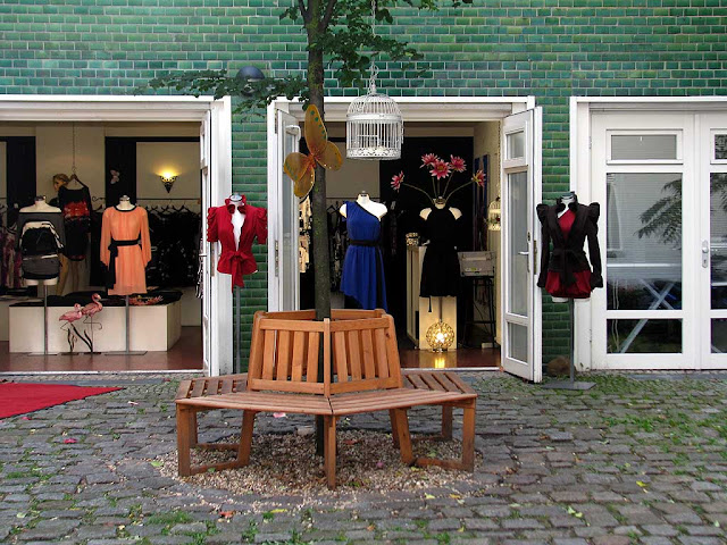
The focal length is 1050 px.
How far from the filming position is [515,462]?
5496 millimetres

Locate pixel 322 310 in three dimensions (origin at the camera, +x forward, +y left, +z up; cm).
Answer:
(545, 22, -20)

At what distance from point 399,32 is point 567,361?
9.59 ft

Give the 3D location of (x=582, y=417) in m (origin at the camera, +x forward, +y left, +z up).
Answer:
(6.73, -1.40, -0.93)

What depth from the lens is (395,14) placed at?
827cm

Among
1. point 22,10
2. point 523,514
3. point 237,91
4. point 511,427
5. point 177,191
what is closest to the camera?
point 523,514

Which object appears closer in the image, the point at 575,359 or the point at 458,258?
the point at 575,359

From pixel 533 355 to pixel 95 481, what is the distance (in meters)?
3.94

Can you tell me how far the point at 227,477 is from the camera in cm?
517

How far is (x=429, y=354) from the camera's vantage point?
9.87 metres

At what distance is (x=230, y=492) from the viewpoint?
493cm

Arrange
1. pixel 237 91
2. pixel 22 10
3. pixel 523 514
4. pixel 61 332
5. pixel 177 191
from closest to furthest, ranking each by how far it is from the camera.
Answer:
pixel 523 514 → pixel 237 91 → pixel 22 10 → pixel 61 332 → pixel 177 191

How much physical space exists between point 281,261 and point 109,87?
1909 millimetres

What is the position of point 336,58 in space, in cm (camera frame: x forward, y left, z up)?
(577, 15, 118)

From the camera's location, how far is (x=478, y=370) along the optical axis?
28.7 ft

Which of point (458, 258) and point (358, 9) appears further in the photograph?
point (458, 258)

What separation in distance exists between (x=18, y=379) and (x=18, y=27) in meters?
2.79

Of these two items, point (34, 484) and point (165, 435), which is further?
point (165, 435)

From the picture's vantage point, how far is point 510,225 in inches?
334

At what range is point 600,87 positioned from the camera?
8.37 m

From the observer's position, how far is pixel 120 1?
8.16m

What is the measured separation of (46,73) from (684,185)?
517cm

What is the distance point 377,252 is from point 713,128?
306 cm
